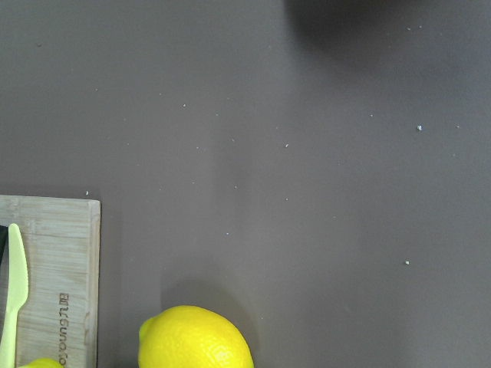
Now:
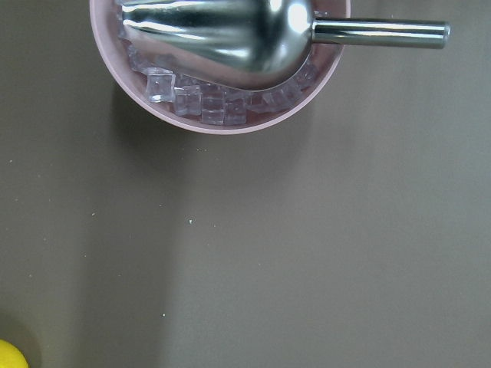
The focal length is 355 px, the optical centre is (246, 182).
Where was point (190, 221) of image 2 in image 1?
[419, 127]
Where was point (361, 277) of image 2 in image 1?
out of view
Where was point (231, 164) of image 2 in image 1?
[464, 35]
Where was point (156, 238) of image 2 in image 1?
[375, 160]
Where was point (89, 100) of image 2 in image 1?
[256, 10]
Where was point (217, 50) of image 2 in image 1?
out of view
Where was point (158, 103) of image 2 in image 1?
out of view
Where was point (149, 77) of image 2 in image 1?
out of view
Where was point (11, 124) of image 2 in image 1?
[177, 63]
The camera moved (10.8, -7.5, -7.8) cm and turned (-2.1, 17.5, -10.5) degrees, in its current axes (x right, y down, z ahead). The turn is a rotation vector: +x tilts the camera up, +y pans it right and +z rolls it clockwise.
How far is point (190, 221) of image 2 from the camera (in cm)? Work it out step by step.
Match in image 1: (419, 127)
Lens distortion: small
Corrected for the turn = (419, 127) rotated by (2.1, -17.5, 10.5) degrees = (307, 140)
Disparity in x = 307 − 190 = 117 px
Pixels from centre = 307 − 246 = 61 px
Depth = (focal length × move right − pixels from centre × move ahead) ÷ disparity = (355 × 10.8 − 61 × (-7.8)) ÷ 117 = (3834 − (-475.8)) ÷ 117 = 4309.8 ÷ 117 = 36.8 cm
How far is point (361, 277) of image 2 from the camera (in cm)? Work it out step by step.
Match in image 1: out of view, so can't triangulate
Estimated depth ≈ 37.4 cm
